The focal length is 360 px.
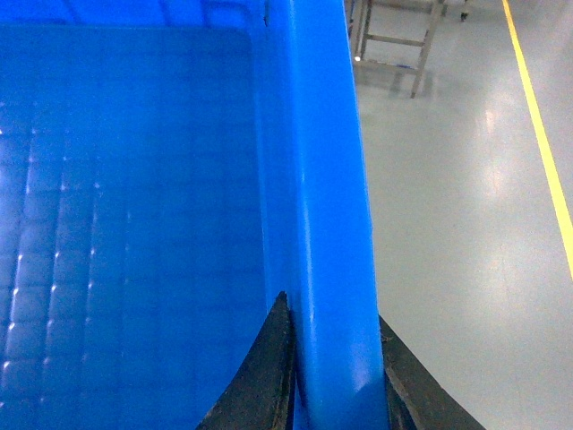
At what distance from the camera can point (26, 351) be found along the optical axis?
0.206 metres

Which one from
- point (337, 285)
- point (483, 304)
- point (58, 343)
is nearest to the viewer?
point (337, 285)

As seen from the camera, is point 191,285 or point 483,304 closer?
point 191,285

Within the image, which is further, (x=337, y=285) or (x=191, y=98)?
(x=191, y=98)

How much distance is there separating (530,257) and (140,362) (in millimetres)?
1651

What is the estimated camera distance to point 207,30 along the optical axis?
0.265 m

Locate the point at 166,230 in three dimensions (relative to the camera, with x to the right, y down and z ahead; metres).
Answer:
(-0.081, 0.005, 0.227)

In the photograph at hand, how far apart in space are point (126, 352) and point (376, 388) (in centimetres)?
18.3

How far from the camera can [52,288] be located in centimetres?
21.4

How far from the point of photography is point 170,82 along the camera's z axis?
9.95 inches

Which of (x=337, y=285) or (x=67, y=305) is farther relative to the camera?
(x=67, y=305)

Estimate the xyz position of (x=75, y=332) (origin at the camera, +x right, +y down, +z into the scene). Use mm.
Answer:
(-128, 65, 208)

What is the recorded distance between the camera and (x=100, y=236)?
22.3 cm

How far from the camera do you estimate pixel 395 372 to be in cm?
6.8

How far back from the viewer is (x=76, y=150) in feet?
0.778

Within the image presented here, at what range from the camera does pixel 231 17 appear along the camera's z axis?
27.1 cm

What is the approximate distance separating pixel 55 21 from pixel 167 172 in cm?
15.5

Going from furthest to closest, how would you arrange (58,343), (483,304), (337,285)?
(483,304) > (58,343) > (337,285)

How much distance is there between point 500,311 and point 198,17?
1.432 m

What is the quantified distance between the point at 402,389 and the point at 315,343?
0.018 meters

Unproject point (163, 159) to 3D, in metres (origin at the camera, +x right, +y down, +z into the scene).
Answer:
(-0.087, -0.042, 0.239)

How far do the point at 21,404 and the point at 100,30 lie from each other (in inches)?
9.85

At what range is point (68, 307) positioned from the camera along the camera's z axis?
0.695 feet
